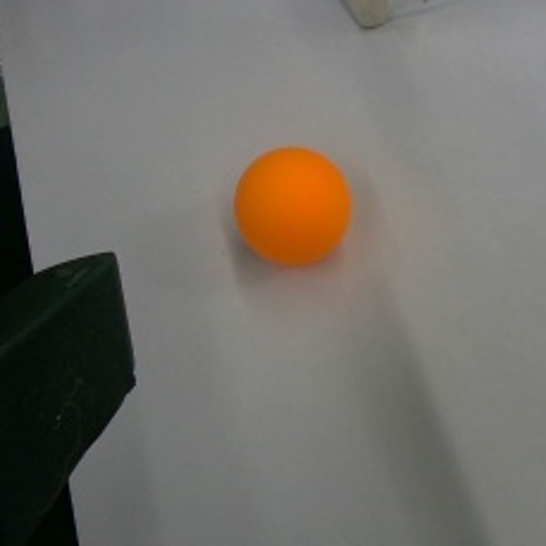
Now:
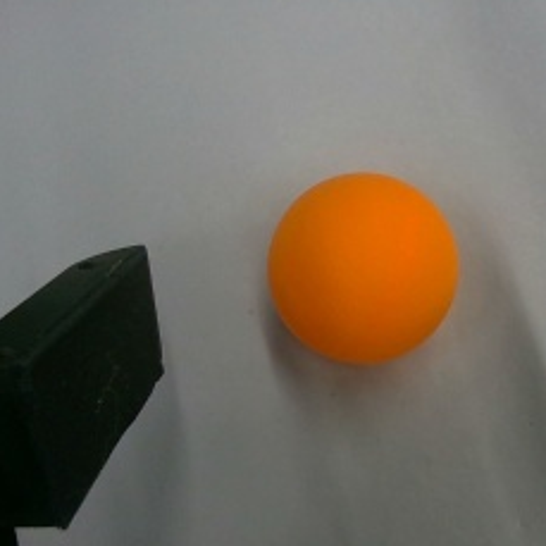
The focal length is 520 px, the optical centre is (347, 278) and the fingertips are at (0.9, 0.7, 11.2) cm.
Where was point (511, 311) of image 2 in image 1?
[392, 238]
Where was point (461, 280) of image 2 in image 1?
[354, 211]
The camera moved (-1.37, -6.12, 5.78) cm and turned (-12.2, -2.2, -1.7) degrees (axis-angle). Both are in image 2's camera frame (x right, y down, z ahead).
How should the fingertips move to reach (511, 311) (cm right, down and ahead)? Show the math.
In image 1: (392, 238)
Lens distortion: small
With the camera's turn undone = (392, 238) rotated by (12.2, 2.2, 1.7) degrees = (417, 124)
Disparity in y = 124 - 311 = -187 px
Pixels from centre = 124 - 278 = -154 px
Depth = (focal length * move down - pixels from centre * move ahead) / disparity = (520 * (-6.12) - (-154) * 5.78) / (-187) = (-3182.4 - (-890.12)) / (-187) = -2292.28 / (-187) = 12.3 cm
Right of the camera = (x - centre x) * depth / focal length = (511 - 347) * 12.3 / 520 = 3.9 cm
Down from the camera = (y - centre y) * depth / focal length = (311 - 278) * 12.3 / 520 = 0.8 cm
Offset = (right, down, depth) - fingertips = (3.9, 0.8, 12.3) - (0.9, 0.7, 11.2) = (3.0, 0.1, 1.1) cm
Is that point where the fingertips would close? maybe
